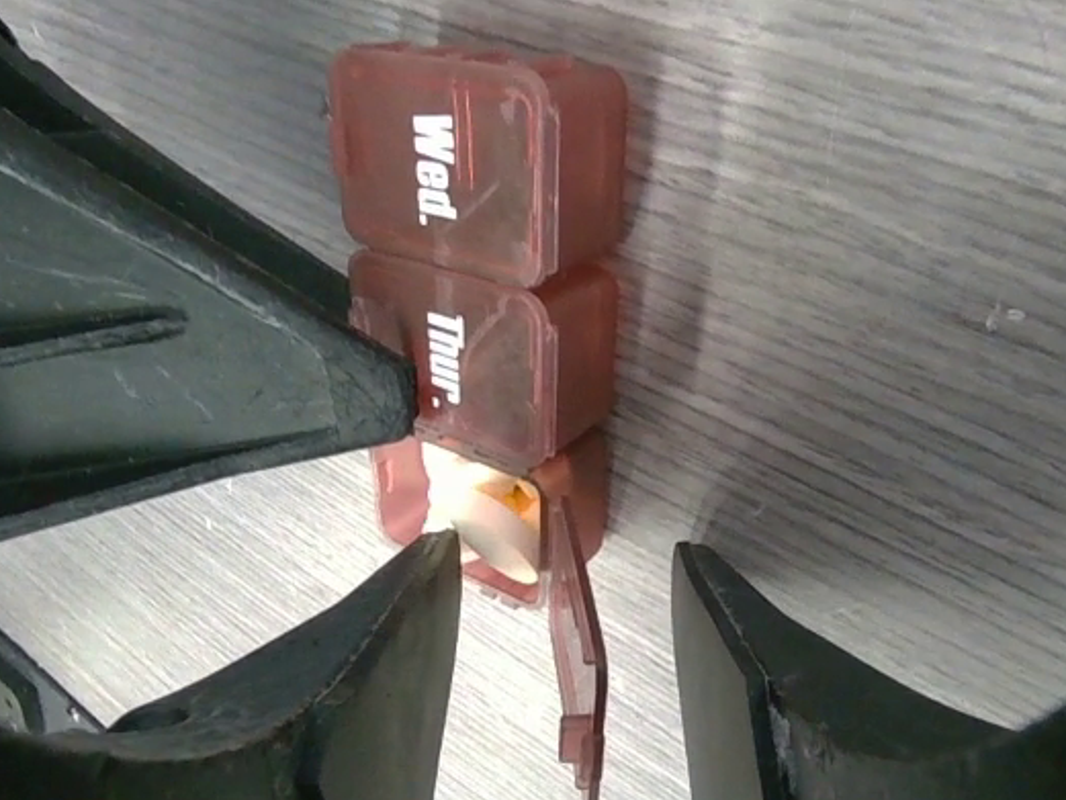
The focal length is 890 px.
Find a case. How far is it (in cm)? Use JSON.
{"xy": [477, 136], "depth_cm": 11.4}
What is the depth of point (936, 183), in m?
0.107
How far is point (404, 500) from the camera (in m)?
0.157
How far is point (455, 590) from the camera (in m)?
0.147
